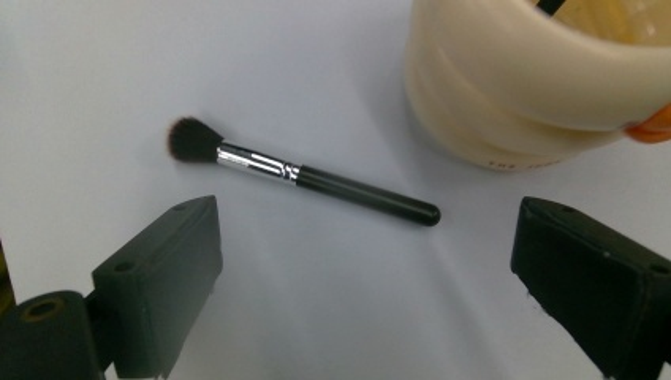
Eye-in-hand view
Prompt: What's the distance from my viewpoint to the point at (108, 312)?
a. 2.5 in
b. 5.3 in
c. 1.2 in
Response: a

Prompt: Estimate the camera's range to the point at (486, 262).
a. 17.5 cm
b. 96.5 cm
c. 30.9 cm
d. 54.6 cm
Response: a

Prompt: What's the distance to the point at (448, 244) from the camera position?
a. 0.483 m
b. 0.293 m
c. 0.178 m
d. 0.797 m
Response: c

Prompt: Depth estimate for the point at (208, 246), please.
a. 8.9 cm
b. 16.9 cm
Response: a

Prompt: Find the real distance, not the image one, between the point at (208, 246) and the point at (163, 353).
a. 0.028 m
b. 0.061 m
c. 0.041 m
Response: a

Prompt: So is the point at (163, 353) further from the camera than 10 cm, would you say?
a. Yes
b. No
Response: b

